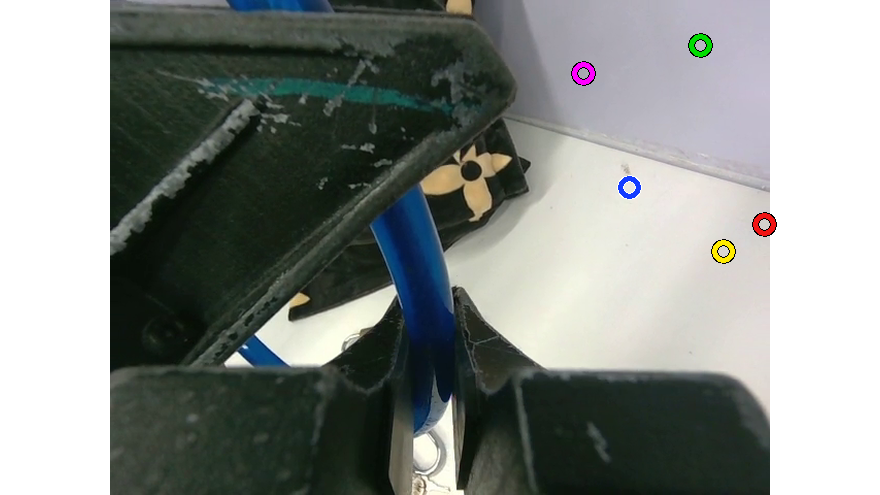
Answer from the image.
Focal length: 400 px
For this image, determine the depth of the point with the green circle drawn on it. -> 447 mm.
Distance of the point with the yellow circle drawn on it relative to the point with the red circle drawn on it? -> The distance is about 60 mm.
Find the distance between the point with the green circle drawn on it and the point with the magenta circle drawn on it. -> Around 169 mm.
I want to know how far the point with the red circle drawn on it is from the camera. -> Looks like 488 mm.
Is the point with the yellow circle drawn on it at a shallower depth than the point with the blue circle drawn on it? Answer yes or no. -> Yes
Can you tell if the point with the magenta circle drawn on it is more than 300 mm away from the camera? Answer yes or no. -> Yes
